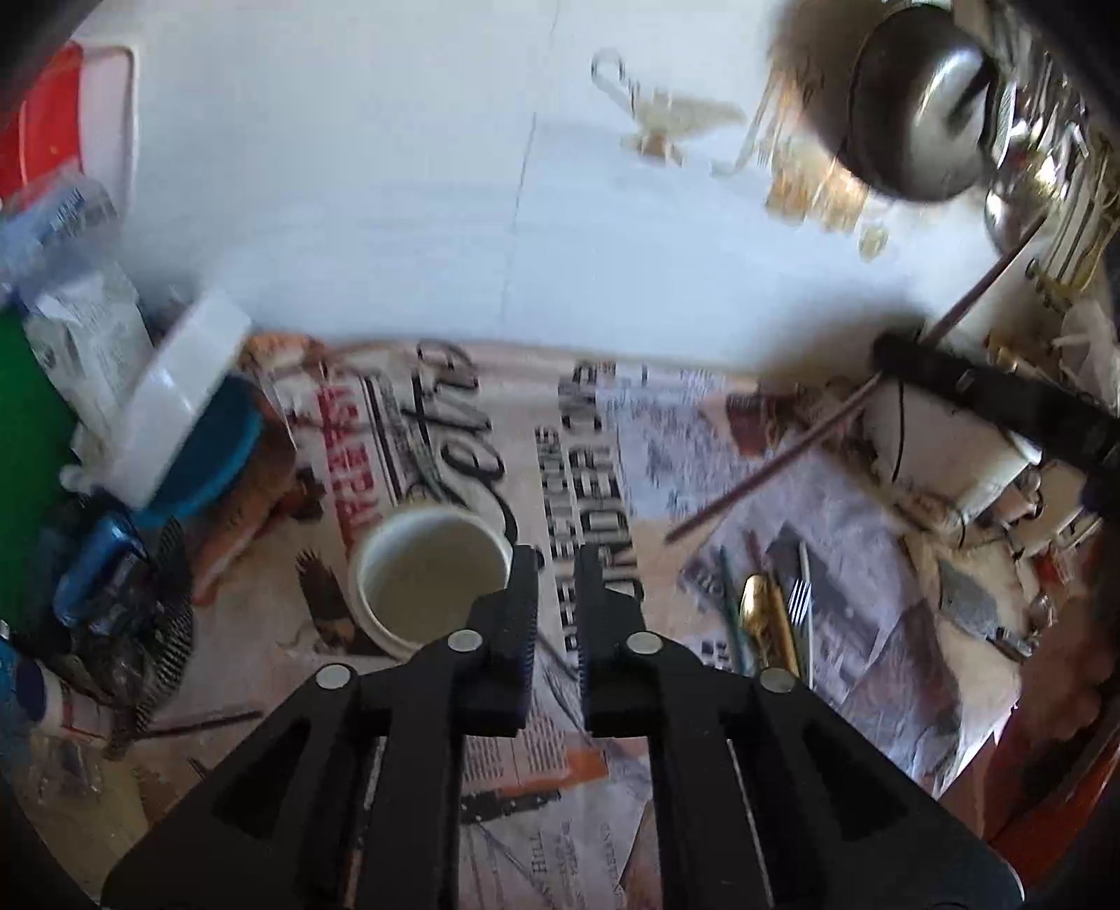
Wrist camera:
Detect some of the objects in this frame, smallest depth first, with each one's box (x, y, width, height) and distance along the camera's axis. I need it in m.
- white cup: [349, 505, 163, 155], 0.238 m
- blue plastic object: [134, 376, 129, 152], 0.266 m

